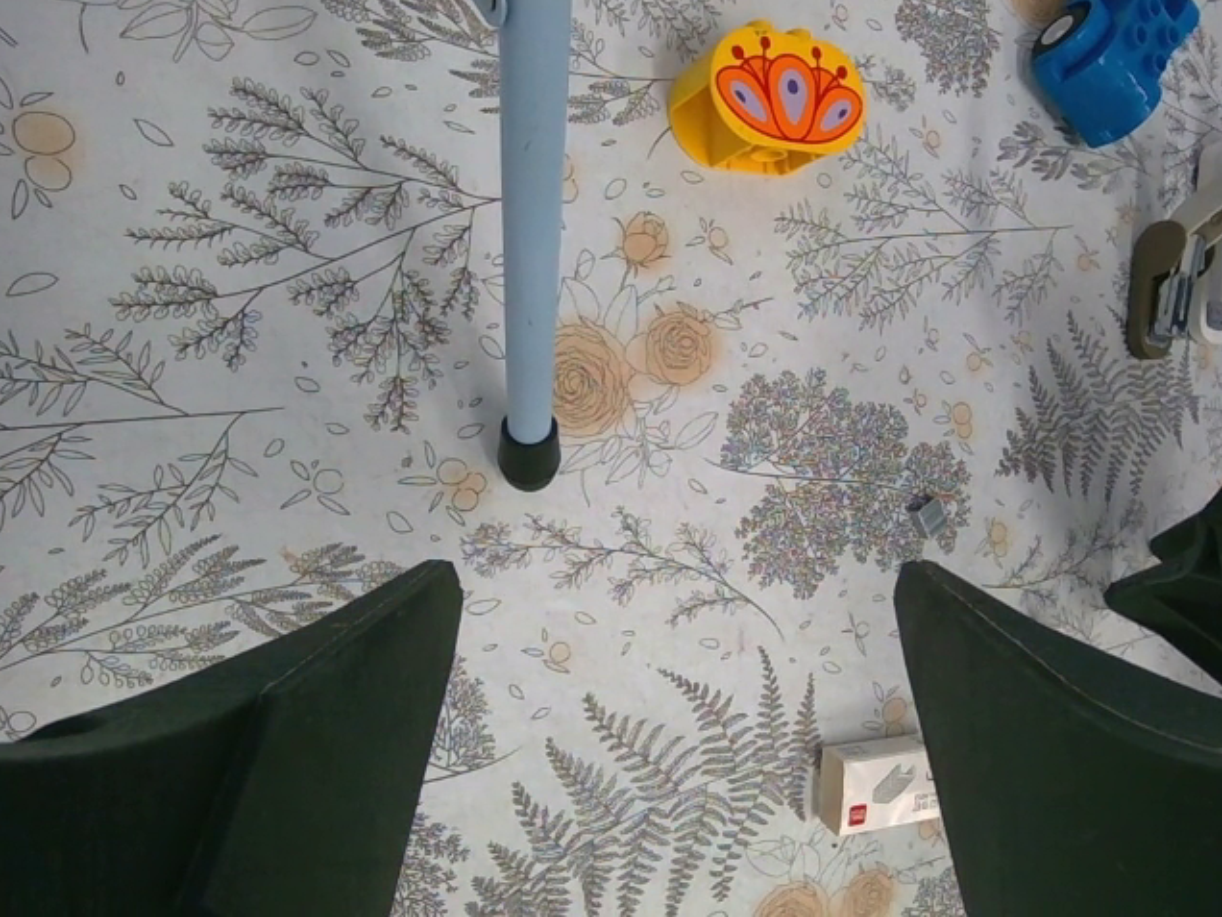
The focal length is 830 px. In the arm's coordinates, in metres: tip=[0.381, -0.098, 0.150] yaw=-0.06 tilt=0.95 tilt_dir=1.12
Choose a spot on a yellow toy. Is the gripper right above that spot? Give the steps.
Yellow toy: pixel (765, 108)
Going straight down, the gripper lands at: (487, 513)
Error right in the image ≈ 0.085 m
Error up in the image ≈ 0.135 m
Image right, in the arm's axes = (cos(yaw), sin(yaw)) = (cos(-0.06), sin(-0.06)) = (0.998, -0.060)
Image up, in the arm's axes = (-sin(yaw), cos(yaw)) = (0.060, 0.998)
Move = error right * image right + error up * image up = 0.085 * (0.998, -0.060) + 0.135 * (0.060, 0.998) = (0.093, 0.130) m
New position = tip + move = (0.381, -0.098) + (0.093, 0.130) = (0.474, 0.032) m
Length of the move = sqrt(0.093^2 + 0.130^2) = 0.160 m
Lined up (within 0.02 m)? 0.160 >= 0.02, so no
